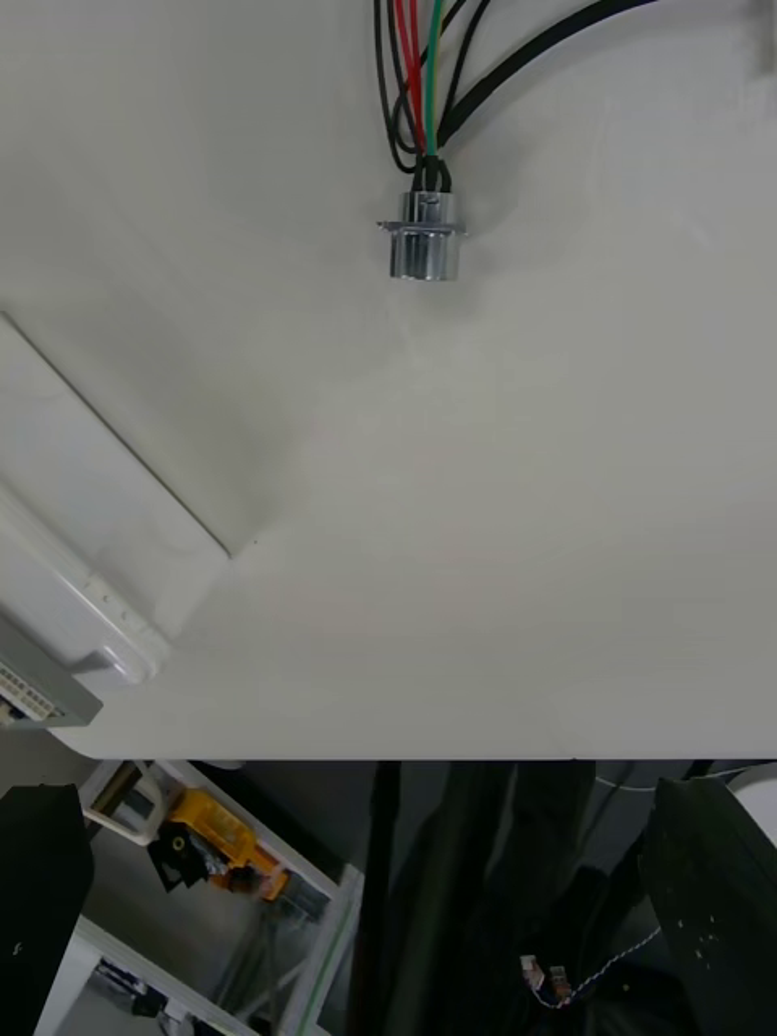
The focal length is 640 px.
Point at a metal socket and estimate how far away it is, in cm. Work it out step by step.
Pixel: (428, 235)
Edges: (392, 236), (460, 236)
Span in pixels = 460 - 392 = 68 px
Physical span: about 2.5 cm
Distance from the camera = focal length * physical span / span in pixels = 640 * 2.5 / 68 = 23.5 cm
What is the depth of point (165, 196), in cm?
28.0
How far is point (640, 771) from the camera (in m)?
0.413
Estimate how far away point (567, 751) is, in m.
0.428
